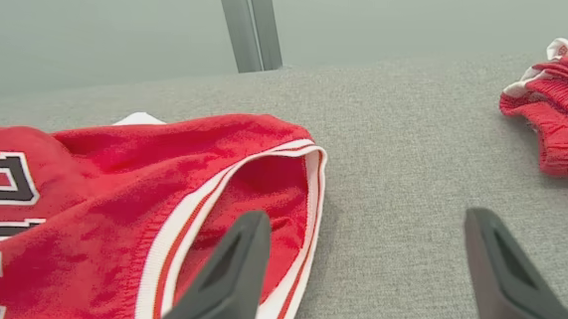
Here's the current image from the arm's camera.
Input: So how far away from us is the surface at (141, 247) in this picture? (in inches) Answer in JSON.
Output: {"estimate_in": 8.9}
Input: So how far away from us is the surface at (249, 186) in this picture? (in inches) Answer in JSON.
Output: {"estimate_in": 10.1}
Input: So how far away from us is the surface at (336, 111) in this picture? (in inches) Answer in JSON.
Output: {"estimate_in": 14.0}
